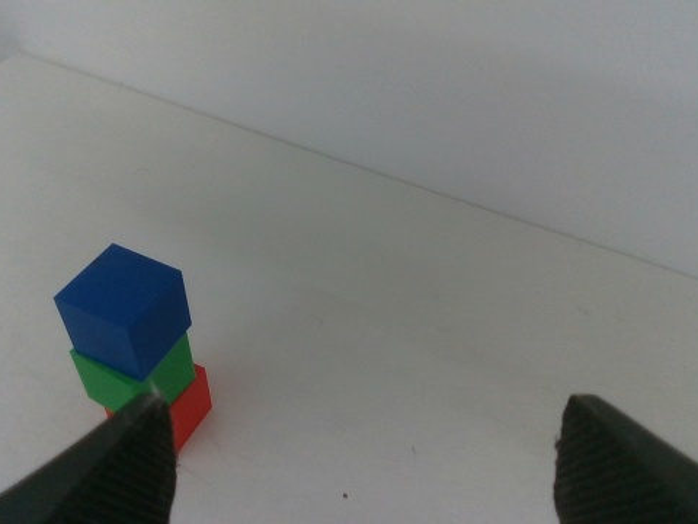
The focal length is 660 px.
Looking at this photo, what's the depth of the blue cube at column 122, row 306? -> ~376 mm.
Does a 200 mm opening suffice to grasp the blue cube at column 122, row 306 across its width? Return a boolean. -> True
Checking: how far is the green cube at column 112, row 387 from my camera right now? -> ~418 mm.
